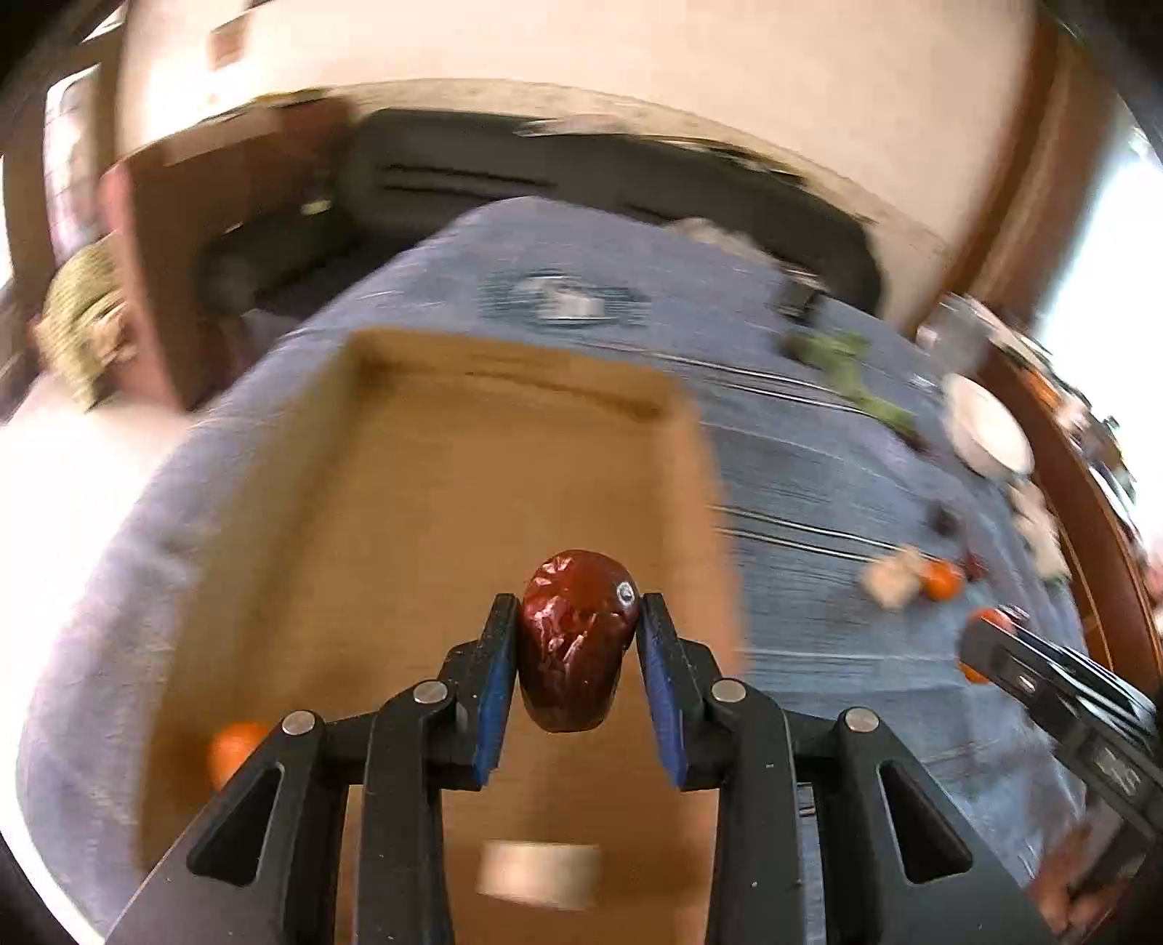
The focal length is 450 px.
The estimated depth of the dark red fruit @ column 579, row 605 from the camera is 104 millimeters.
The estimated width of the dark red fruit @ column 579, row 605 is 26 millimeters.
